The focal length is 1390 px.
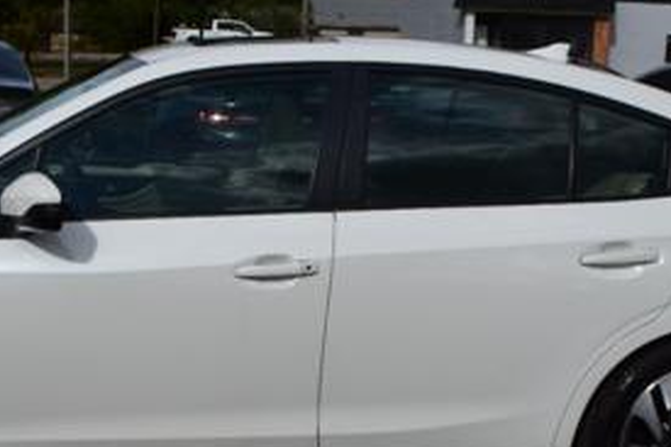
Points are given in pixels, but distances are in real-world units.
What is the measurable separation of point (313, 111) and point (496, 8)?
4810 cm

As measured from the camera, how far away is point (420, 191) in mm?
4255

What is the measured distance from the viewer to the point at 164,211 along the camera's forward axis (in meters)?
4.10

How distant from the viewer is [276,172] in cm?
419

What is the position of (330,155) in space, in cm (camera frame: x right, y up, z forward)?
(-2, 21, 422)

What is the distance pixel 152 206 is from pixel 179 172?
14 cm

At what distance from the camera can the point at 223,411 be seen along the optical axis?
4.13 metres

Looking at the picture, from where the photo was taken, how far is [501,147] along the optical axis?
14.3ft

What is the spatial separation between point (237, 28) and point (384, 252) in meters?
50.6

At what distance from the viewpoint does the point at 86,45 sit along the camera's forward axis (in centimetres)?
7472

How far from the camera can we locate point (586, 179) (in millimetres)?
4370

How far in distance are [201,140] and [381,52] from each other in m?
0.66

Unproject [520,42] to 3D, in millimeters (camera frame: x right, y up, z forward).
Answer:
(6884, 6749, 52879)

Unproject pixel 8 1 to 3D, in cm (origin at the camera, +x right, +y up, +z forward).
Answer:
(-927, 631, 3892)

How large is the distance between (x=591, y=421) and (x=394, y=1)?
2531 inches

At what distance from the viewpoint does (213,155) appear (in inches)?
165

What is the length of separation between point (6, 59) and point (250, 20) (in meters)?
56.5

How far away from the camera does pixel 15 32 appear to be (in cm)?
4816
